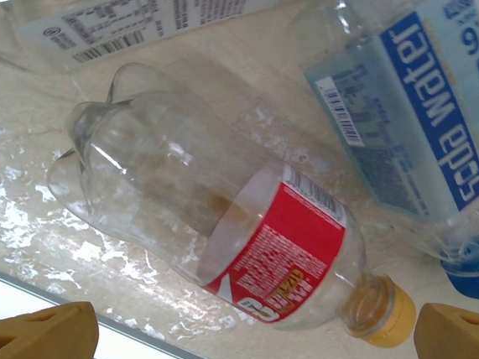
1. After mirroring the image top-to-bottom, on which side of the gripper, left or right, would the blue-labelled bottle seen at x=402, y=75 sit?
right
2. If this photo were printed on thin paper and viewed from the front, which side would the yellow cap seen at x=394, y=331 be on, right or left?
right
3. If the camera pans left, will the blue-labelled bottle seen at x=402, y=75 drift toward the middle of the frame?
no
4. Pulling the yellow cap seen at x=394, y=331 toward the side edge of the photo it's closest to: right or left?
right
